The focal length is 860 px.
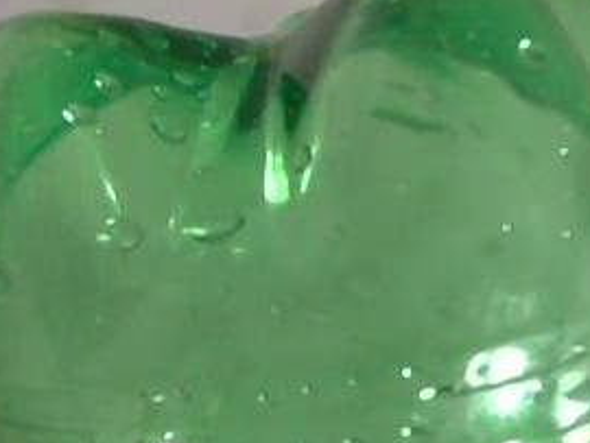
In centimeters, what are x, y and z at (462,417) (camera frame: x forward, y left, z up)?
(6.5, -1.3, -1.5)

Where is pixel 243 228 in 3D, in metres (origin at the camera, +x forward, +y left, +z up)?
(0.070, 0.004, -0.001)

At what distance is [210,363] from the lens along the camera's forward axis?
0.068 meters

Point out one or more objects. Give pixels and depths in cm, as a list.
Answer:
- green bottle (309, 324): 6.8 cm

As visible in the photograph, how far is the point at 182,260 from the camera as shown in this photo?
0.070 meters

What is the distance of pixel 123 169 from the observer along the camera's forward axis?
0.239ft

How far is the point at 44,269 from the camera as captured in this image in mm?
72

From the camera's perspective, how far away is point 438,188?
0.230ft

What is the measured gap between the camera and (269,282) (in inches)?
2.72

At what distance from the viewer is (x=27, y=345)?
0.071 m

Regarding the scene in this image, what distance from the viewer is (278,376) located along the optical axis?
67 mm
